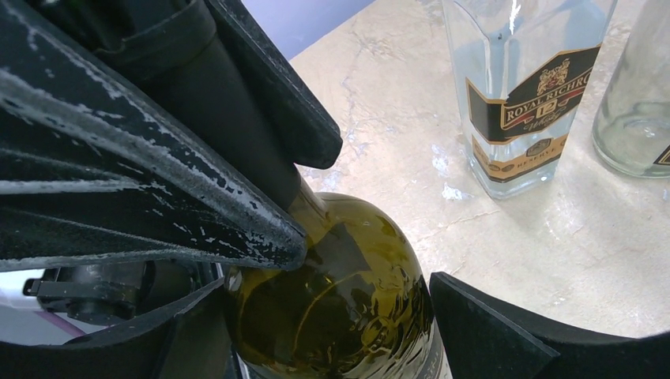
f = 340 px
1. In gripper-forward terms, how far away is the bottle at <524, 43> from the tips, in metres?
0.079 metres along the approach axis.
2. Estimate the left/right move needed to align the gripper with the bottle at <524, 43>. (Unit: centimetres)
8.9 centimetres to the right.
